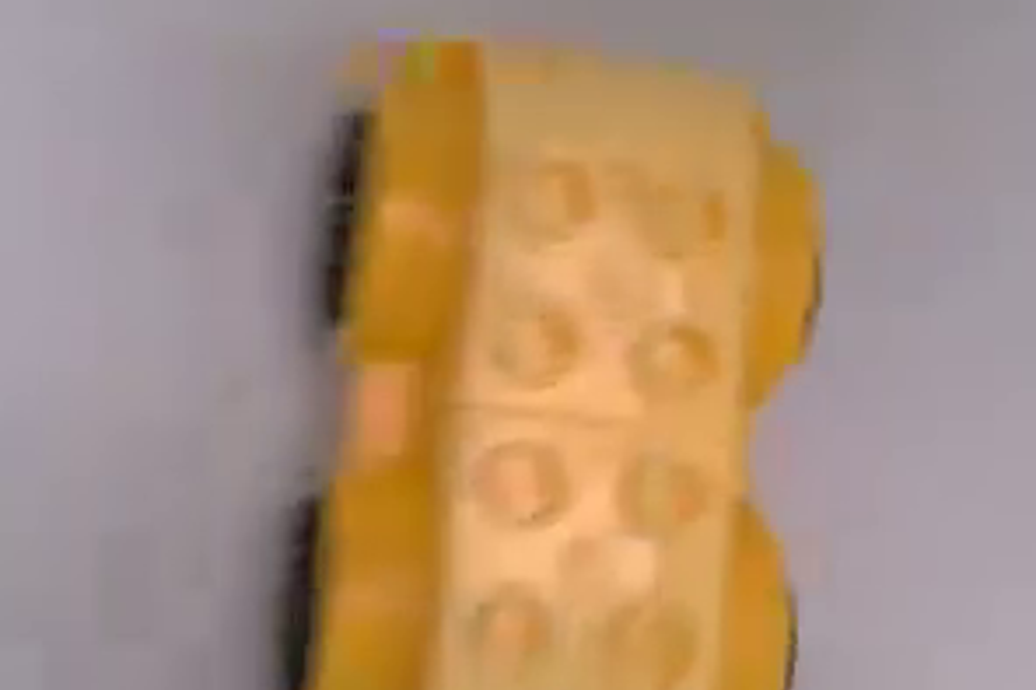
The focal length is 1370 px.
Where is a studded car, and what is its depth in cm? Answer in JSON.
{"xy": [582, 436], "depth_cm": 14.6}
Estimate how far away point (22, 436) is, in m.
0.169
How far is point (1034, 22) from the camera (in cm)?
21.3
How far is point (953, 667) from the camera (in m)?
0.199
